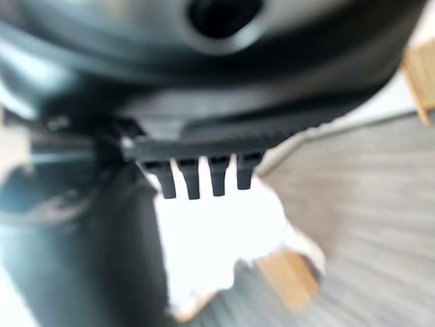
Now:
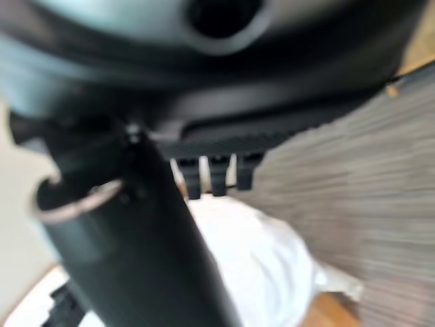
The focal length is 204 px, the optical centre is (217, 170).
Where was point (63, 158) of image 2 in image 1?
on the gripper
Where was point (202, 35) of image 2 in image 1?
on the gripper
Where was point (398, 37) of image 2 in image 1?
on the gripper
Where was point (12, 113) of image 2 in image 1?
on the gripper
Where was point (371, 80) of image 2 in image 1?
on the gripper
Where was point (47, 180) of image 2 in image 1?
on the gripper
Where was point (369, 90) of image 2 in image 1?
on the gripper
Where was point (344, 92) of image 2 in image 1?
on the gripper
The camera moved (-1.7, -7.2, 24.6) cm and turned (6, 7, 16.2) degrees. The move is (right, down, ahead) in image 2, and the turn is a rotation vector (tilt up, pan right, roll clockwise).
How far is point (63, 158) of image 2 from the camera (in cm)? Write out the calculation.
In image 1: it moves with the camera, so can't triangulate
Estimated depth ≈ 6.1 cm
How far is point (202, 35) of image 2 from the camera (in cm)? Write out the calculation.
In image 1: it moves with the camera, so can't triangulate
Estimated depth ≈ 4.9 cm
